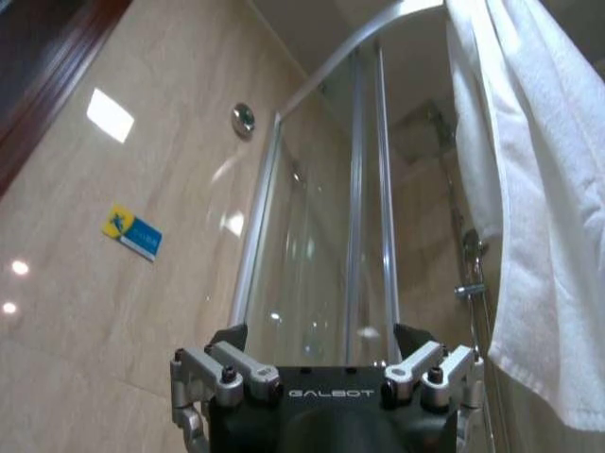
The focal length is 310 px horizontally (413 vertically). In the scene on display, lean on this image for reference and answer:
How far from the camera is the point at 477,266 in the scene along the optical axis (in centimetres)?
124.3

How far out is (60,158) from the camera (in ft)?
2.101

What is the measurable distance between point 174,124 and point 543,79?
0.846m

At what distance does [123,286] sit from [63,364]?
0.149 meters

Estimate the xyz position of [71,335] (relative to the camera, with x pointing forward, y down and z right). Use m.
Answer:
(0.582, 0.146, -0.446)

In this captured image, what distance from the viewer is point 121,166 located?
2.386ft

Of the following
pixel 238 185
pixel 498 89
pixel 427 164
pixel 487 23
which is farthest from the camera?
pixel 427 164

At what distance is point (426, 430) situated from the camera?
109mm

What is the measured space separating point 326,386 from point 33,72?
0.839 metres

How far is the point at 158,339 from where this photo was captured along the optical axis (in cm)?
69.2

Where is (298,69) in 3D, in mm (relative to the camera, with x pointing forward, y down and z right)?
(1388, -557, -35)

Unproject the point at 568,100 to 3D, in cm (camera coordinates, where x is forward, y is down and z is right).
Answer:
(48.7, -15.9, 41.7)

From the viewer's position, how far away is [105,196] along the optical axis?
0.685 meters

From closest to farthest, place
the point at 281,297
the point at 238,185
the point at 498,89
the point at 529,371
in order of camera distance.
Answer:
1. the point at 529,371
2. the point at 498,89
3. the point at 281,297
4. the point at 238,185

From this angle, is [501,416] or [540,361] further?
[501,416]

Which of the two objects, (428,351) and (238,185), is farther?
(238,185)

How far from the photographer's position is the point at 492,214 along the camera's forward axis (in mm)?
537

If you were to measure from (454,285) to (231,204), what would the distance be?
37.66 inches

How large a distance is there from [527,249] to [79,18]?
99.0 centimetres

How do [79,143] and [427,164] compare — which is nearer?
[79,143]

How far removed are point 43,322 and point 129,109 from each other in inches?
16.49

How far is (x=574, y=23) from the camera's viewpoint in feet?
3.845

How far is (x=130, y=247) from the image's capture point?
0.698 metres
